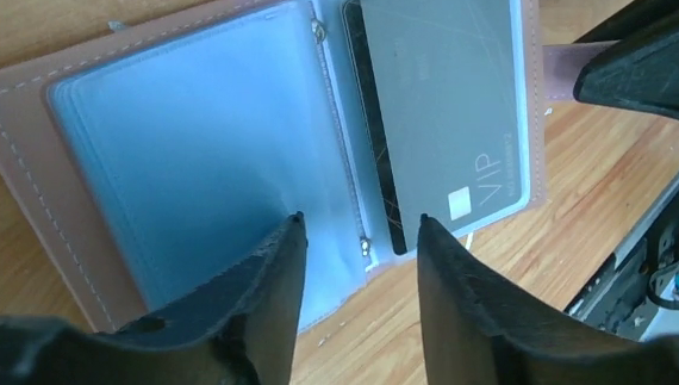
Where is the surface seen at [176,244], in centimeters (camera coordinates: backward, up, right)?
(-12.9, -1.3, -4.0)

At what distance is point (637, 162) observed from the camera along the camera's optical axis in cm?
33.0

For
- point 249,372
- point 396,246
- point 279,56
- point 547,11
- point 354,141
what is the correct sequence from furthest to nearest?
1. point 547,11
2. point 396,246
3. point 354,141
4. point 279,56
5. point 249,372

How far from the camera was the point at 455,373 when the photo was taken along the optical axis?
87mm

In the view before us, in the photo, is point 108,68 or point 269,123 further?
point 269,123

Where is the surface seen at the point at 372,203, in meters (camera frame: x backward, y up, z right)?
(-0.164, -0.003, 0.011)

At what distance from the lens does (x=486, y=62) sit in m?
0.161

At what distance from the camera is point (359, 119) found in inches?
5.99

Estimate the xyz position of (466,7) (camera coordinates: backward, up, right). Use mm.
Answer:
(-151, 56, 38)

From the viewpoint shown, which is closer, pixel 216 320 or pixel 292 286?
pixel 216 320

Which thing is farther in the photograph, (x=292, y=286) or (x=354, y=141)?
(x=354, y=141)

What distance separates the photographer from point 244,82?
0.127 metres

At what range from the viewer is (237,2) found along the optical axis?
0.128 meters

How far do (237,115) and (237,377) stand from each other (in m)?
0.075

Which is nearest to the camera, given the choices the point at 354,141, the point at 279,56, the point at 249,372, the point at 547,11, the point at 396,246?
the point at 249,372

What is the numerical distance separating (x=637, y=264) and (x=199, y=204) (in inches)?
14.43

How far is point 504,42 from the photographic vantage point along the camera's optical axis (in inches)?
6.34

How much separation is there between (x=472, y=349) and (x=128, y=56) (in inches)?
3.58

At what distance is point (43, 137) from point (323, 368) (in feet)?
0.396

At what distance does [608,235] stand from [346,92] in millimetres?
257

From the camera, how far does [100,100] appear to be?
108 mm

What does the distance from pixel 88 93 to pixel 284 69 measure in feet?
0.154

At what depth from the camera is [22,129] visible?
0.353 feet
